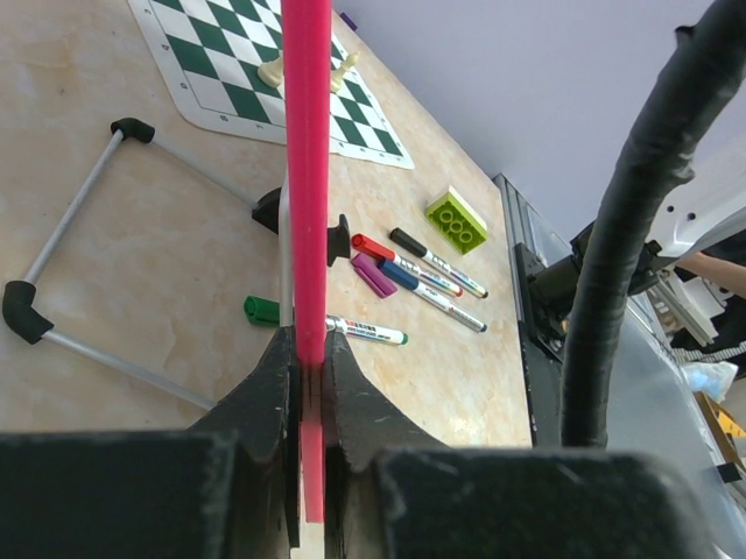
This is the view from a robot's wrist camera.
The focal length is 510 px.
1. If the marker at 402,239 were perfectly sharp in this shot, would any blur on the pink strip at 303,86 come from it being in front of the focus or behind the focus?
in front of the focus
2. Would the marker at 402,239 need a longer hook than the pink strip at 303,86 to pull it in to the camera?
yes
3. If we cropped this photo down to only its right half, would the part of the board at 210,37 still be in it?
no
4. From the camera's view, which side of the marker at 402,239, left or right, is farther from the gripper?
right
